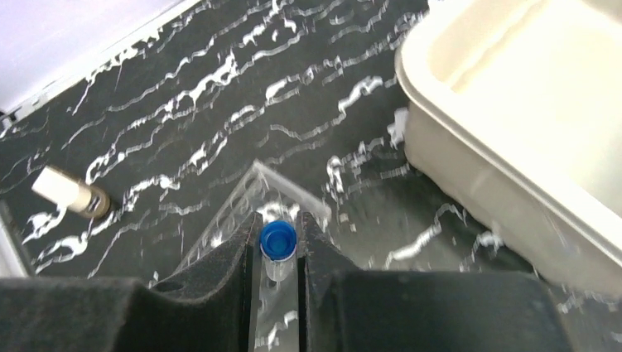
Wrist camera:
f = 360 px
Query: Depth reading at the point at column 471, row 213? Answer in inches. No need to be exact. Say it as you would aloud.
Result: Twelve inches
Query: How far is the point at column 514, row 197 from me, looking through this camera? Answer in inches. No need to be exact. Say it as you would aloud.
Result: Nine inches
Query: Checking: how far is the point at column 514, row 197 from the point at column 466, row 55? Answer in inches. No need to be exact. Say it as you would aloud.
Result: Five inches
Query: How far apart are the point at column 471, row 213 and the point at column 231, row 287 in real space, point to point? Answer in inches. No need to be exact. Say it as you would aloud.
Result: Eleven inches
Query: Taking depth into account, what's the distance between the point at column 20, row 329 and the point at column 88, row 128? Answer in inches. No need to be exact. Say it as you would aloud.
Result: Fifteen inches
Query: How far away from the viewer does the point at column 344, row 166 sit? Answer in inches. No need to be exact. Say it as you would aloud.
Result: Thirteen inches
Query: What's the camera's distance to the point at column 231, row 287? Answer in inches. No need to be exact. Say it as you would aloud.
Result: Three inches
